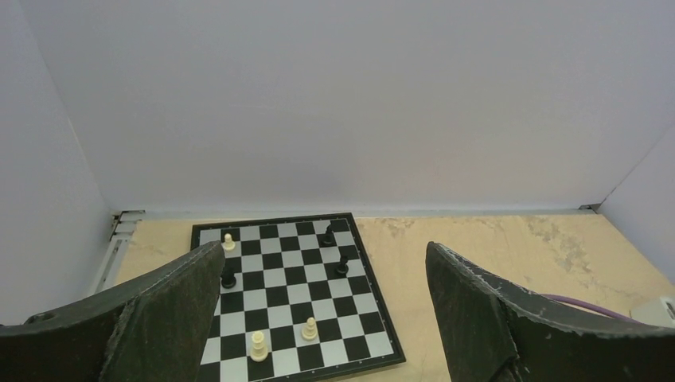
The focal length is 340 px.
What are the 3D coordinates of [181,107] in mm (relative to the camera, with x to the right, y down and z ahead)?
(-264, -141, 557)

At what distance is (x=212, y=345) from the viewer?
484mm

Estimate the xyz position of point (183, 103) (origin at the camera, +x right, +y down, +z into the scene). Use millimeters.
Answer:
(-259, -147, 553)

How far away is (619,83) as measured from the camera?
65.8 cm

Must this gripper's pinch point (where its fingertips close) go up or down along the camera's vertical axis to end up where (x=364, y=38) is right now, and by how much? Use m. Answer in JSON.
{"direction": "up", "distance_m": 0.265}

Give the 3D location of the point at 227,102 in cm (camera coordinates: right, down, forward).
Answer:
(-19.1, -15.2, 56.3)

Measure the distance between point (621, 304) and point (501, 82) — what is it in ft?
1.64

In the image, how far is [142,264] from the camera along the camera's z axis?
59.1 centimetres

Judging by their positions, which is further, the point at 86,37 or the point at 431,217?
the point at 431,217

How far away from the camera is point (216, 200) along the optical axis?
70.0cm

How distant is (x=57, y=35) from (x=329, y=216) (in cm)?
51.3

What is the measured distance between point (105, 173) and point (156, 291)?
2.134 feet

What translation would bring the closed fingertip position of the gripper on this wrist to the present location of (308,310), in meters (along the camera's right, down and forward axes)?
(-0.047, 0.162, 0.397)

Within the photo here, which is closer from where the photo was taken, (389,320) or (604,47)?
(389,320)

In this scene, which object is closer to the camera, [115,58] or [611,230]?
[115,58]

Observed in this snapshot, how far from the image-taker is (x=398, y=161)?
70.5 cm

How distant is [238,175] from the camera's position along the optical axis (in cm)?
66.7

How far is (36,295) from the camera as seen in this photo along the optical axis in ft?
1.52

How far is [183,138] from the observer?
23.41 inches

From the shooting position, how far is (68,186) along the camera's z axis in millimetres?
539

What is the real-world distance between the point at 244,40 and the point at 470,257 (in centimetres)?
58.1

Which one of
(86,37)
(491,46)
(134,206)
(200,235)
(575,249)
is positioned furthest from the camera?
(575,249)

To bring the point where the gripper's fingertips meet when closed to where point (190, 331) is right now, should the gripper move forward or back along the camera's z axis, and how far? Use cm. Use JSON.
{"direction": "back", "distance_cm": 3.5}

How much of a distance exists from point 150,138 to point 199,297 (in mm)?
560

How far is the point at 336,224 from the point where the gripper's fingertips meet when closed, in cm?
55.0

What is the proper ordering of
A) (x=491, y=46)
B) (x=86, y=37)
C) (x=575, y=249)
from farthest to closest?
(x=575, y=249), (x=491, y=46), (x=86, y=37)

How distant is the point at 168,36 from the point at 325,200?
0.41m
